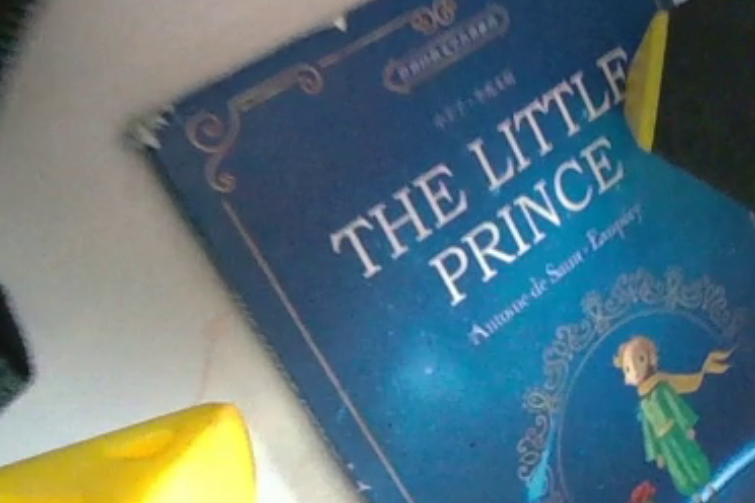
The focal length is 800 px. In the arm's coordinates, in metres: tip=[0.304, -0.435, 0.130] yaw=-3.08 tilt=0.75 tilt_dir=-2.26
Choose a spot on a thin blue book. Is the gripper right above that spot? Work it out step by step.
Thin blue book: at (544, 341)
Going straight down, the gripper lands at: (266, 331)
Gap right in the picture ≈ 0.075 m
Gap up in the picture ≈ -0.009 m
Picture right, in the arm's axes = (cos(yaw), sin(yaw)) = (cos(-3.08), sin(-3.08)) = (-0.998, -0.062)
Picture up, in the arm's axes = (-sin(yaw), cos(yaw)) = (0.062, -0.998)
Move = gap right * picture right + gap up * picture up = 0.075 * (-0.998, -0.062) + (-0.009) * (0.062, -0.998) = (-0.075, 0.004) m
New position = tip + move = (0.304, -0.435) + (-0.075, 0.004) = (0.229, -0.431) m
Distance to move = sqrt((-0.075)^2 + 0.004^2) = 0.075 m
Lined up (within 0.02 m)? 0.075 >= 0.02, so no
